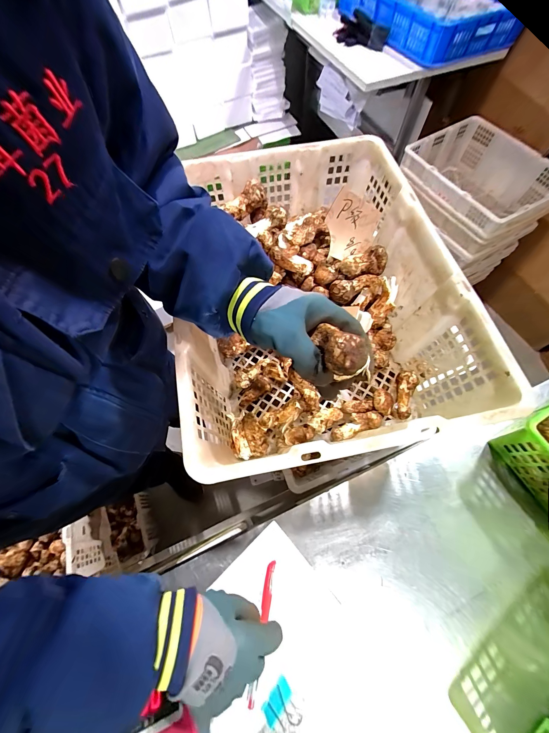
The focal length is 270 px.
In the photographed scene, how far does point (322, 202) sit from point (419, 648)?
724 millimetres

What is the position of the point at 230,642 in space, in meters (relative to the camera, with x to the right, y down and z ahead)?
(-0.043, 0.270, 0.263)

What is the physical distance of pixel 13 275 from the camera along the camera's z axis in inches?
5.79

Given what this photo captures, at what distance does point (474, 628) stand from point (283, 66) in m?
2.402

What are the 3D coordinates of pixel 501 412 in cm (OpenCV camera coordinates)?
(22.3, 4.5, 26.5)

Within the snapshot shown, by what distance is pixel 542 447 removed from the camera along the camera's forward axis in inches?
14.25

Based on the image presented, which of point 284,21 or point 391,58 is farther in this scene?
point 284,21

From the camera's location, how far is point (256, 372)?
1.445 feet

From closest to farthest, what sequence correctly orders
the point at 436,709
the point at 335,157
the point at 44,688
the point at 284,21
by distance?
the point at 44,688
the point at 436,709
the point at 335,157
the point at 284,21

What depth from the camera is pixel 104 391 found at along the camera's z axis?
306mm

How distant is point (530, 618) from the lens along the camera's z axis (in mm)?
357

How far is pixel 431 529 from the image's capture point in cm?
39.8

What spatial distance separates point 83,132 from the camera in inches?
5.70

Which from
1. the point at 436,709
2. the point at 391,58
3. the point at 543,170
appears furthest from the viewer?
the point at 391,58

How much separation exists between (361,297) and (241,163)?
30.3 centimetres

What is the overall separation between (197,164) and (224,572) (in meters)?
0.639

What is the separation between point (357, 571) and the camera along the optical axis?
0.377 metres

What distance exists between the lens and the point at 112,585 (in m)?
0.259

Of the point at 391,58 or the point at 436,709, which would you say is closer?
the point at 436,709

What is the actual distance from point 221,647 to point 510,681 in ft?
1.261

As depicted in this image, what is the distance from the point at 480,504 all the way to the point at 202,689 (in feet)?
1.395

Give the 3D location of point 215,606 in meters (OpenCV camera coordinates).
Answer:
(-0.063, 0.254, 0.285)

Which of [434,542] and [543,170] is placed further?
[543,170]
